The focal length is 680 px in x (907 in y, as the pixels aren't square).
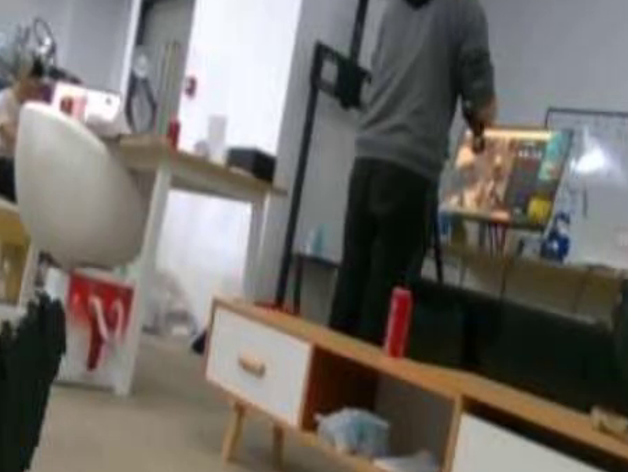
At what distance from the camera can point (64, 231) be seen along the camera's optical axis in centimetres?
279.0

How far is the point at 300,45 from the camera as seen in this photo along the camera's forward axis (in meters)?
4.086

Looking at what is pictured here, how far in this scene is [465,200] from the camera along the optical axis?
314.0cm

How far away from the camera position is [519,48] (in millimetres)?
5138

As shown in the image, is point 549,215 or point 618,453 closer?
point 618,453

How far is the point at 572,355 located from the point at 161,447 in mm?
1189

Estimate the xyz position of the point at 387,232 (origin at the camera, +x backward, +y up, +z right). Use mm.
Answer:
(-2528, 7, 274)

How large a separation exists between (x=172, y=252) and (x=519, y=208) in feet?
7.726

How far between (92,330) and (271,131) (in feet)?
6.266

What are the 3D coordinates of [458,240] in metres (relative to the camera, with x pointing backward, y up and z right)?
(-3.210, -0.021, 0.680)

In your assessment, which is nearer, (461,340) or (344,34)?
(461,340)

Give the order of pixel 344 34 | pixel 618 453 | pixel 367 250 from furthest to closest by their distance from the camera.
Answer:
pixel 344 34 > pixel 367 250 > pixel 618 453

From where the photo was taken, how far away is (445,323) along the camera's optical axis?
186.6 cm

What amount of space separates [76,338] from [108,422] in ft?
1.123

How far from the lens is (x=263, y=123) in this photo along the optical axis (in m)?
4.175

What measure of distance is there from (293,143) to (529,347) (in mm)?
2588

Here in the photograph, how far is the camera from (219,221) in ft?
13.597

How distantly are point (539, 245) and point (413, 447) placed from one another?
4.265 feet

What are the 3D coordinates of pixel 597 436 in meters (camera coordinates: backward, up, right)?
(-1.233, -0.276, 0.522)

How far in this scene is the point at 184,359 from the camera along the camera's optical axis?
3.679m

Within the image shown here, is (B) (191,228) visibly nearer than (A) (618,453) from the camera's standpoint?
No

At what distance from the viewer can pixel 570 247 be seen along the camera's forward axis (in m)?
2.737

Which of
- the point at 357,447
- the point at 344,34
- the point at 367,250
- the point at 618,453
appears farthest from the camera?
the point at 344,34
